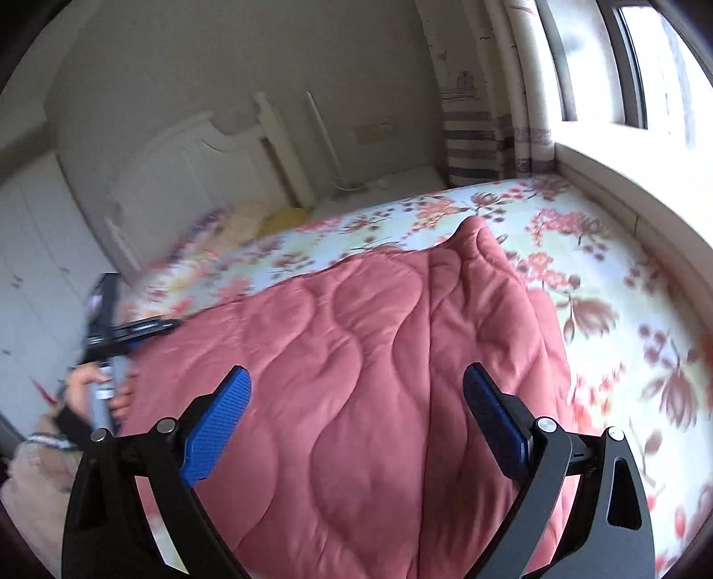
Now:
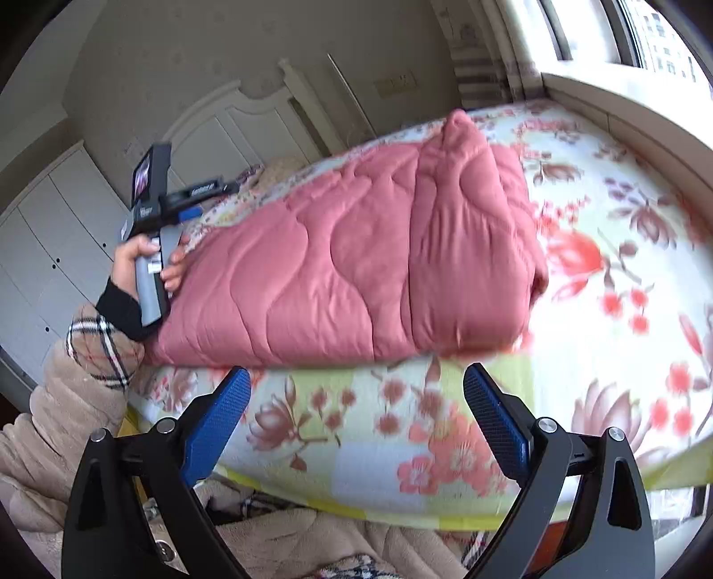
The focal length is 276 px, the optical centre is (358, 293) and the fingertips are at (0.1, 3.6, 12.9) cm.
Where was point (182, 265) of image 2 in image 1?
[130, 394]
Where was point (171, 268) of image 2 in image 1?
[120, 398]
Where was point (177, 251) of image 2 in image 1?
[125, 384]
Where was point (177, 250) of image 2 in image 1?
[125, 382]
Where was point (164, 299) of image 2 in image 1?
[112, 425]
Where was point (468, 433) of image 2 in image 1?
out of view
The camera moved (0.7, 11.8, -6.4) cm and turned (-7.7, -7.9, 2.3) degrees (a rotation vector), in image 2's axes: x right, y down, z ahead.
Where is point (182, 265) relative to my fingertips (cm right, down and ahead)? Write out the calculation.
Same point in image 1: (130, 394)
Lens distortion: too large to triangulate
Depth ≈ 27.9 cm
Right of the camera ≈ -20.9 cm
Down from the camera ≈ -3.4 cm
Offset = (right, down, depth) - fingertips = (-20.9, -3.4, 27.9) - (0.1, 3.6, 12.9) = (-21.0, -7.0, 15.0) cm
If I closed now, would that point be between the fingertips? no
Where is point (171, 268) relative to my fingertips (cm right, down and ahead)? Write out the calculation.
Same point in image 1: (120, 398)
Lens distortion: too large to triangulate
Depth ≈ 26.5 cm
Right of the camera ≈ -21.7 cm
Down from the camera ≈ -3.0 cm
Offset = (right, down, depth) - fingertips = (-21.7, -3.0, 26.5) - (0.1, 3.6, 12.9) = (-21.8, -6.6, 13.6) cm
If I closed now, would that point be between the fingertips? no
